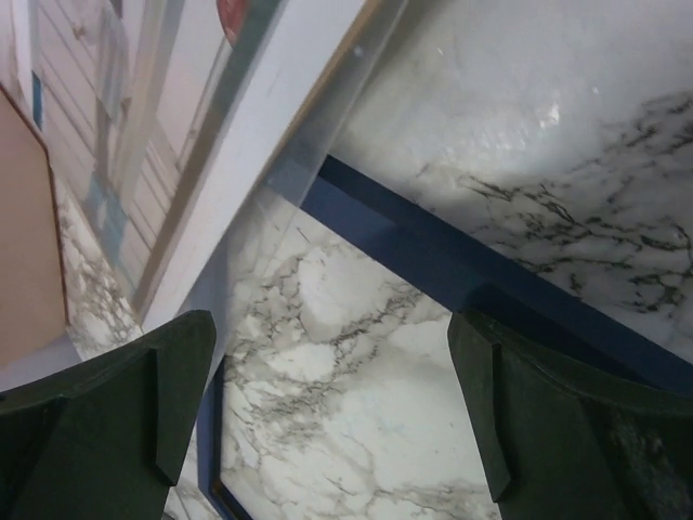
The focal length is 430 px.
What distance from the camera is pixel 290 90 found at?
15.6 centimetres

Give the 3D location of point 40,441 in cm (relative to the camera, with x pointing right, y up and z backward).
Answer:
(-4.8, -2.8, -6.6)

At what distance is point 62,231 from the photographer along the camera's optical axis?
0.524 metres

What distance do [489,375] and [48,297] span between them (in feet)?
2.224

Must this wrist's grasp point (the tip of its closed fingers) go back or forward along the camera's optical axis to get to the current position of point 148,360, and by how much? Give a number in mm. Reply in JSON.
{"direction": "back", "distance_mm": 48}

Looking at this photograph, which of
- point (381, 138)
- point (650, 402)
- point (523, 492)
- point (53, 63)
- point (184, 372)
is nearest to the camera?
point (650, 402)

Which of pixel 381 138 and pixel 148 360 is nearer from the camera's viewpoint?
pixel 148 360

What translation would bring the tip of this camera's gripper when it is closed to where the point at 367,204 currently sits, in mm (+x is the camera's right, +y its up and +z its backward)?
(13, 42, -16)

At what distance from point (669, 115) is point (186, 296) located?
0.906 ft

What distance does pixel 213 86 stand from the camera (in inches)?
7.51

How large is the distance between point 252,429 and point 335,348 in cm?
16.6

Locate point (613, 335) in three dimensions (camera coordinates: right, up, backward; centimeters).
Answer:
(8.2, -2.3, -13.0)

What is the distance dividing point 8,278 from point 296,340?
46.3 cm

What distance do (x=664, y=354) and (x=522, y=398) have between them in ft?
0.228

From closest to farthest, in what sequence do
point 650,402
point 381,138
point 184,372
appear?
point 650,402 → point 184,372 → point 381,138

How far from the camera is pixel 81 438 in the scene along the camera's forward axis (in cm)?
7.6

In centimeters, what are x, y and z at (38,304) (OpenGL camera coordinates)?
(-44.0, -6.0, -59.5)

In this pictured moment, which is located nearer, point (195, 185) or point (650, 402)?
point (650, 402)

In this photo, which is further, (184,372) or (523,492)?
(184,372)

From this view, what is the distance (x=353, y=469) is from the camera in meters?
0.277

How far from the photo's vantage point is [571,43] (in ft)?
0.390

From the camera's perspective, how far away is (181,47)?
0.203 meters

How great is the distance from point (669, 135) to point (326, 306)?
6.55 inches

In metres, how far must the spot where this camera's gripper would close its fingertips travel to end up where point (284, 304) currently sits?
0.116

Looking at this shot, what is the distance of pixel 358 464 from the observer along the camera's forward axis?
270 millimetres

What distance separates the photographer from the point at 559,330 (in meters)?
0.130

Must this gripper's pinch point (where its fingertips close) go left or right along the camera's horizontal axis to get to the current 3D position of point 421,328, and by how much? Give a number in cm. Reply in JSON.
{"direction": "right", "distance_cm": 3.9}
